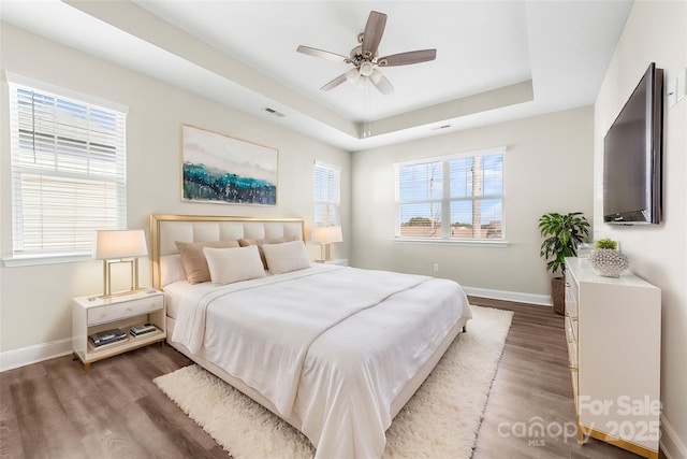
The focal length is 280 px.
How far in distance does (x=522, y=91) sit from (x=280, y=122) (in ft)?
10.8

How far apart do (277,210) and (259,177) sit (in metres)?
0.58

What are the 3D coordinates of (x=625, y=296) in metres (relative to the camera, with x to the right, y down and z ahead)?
(1.45, 0.34, 1.44)

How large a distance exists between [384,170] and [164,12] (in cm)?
392

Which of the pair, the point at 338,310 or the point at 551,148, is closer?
the point at 338,310

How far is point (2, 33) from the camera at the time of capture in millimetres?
2170

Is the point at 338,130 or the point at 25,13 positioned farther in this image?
the point at 338,130

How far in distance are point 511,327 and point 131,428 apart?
3479mm

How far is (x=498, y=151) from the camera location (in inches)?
170

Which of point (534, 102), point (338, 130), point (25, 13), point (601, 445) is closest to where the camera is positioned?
point (601, 445)

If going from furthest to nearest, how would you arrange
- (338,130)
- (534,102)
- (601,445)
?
1. (338,130)
2. (534,102)
3. (601,445)

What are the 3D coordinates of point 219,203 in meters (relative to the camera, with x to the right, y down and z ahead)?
(-1.61, -0.33, 3.63)

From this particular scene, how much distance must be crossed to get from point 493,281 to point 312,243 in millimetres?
3014

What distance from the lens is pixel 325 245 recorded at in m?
5.06

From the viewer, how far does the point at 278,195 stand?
4.39m

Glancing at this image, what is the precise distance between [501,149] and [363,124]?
2.31 meters

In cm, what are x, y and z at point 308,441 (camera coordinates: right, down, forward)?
(-19, 114, 150)

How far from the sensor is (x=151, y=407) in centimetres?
180

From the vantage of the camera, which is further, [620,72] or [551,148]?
[551,148]

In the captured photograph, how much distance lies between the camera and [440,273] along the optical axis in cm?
486

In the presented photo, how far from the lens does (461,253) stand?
15.3 ft

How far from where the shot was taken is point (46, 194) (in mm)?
2400

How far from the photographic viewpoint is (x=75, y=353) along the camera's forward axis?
2.43 m
